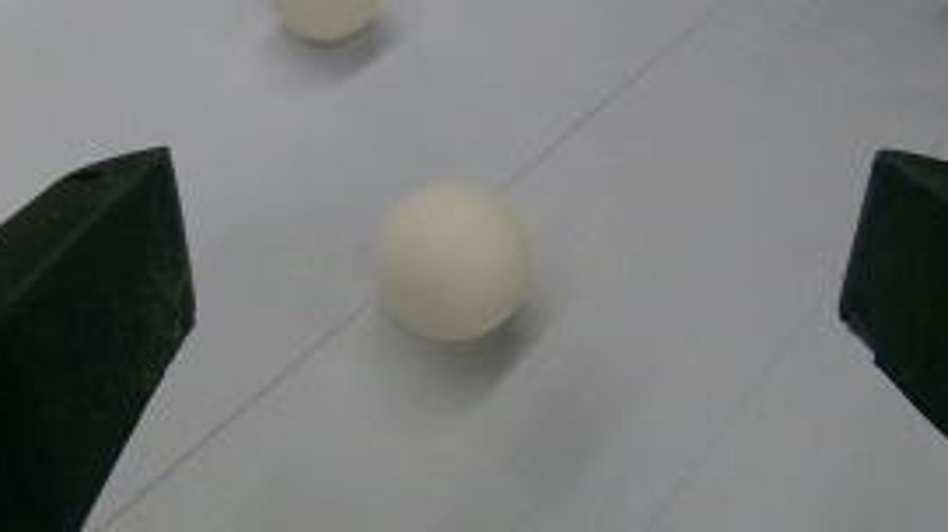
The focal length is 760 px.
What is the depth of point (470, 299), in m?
0.181
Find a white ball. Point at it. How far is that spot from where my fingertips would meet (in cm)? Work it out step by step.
Where the fingertips would meet: at (501, 219), depth ~ 10.8 cm
White ball: at (449, 236), depth ~ 17.9 cm
Ahead = object depth - fingertip depth = 17.9 - 10.8 = 7.1 cm
Right of the fingertips ~ -0.9 cm
Down from the fingertips ~ 0.1 cm
Distance = sqrt(ahead**2 + right**2 + down**2) = sqrt(7.1**2 + (-0.9)**2 + 0.1**2) = 7.2 cm
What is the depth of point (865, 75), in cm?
27.3
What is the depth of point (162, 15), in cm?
27.5
